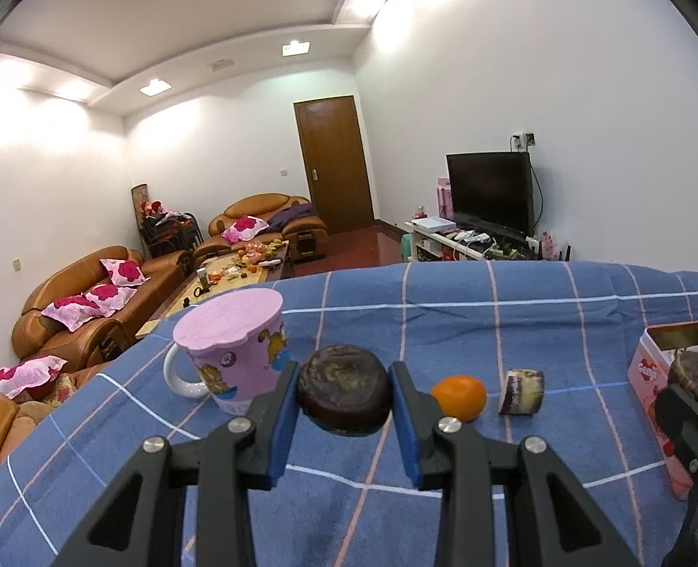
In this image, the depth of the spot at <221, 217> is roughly 353.8 centimeters.
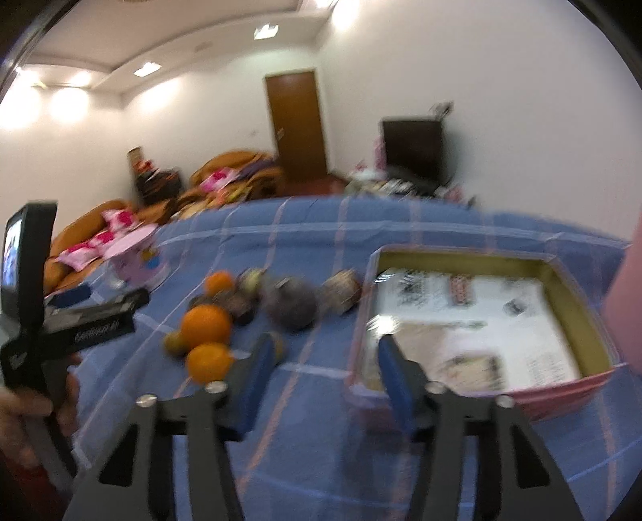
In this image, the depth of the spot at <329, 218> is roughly 30.1 centimeters.
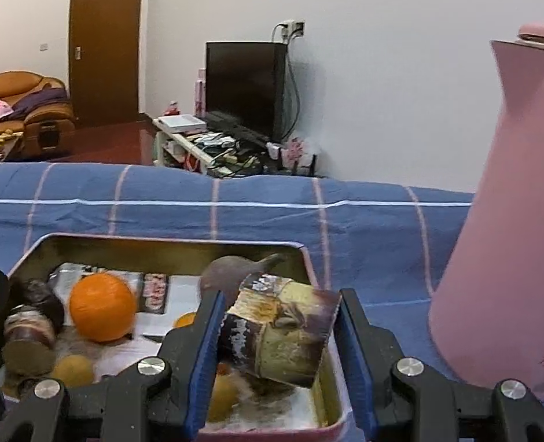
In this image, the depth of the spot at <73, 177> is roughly 30.3 centimeters.
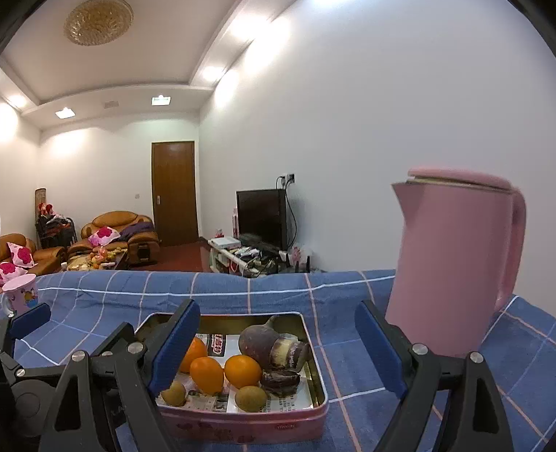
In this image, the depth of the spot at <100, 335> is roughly 23.3 centimeters.
